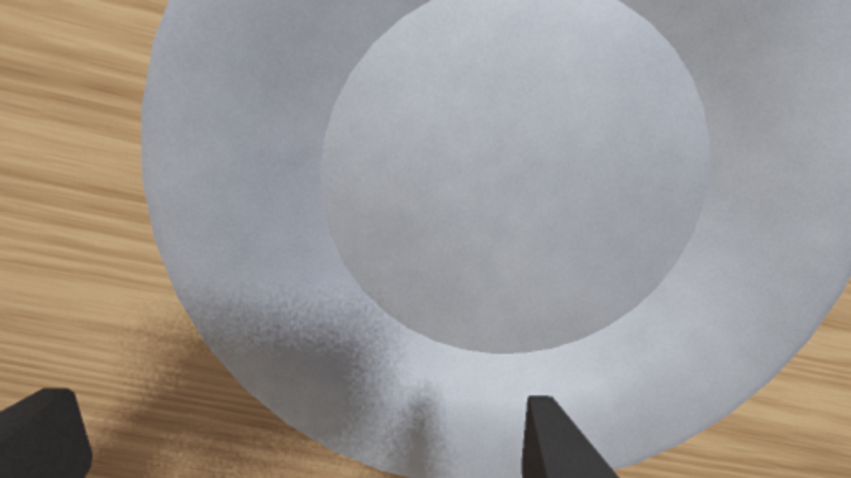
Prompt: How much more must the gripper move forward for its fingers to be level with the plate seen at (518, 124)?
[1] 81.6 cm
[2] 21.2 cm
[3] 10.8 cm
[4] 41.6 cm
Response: 3

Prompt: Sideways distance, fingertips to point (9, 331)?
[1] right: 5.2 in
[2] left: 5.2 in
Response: 2

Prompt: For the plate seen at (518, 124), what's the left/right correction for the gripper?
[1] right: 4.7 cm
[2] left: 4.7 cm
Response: 1

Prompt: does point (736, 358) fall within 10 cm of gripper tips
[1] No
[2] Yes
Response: 1

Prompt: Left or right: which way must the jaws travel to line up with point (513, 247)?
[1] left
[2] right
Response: 2

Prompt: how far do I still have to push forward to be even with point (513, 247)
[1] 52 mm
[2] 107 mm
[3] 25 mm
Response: 2

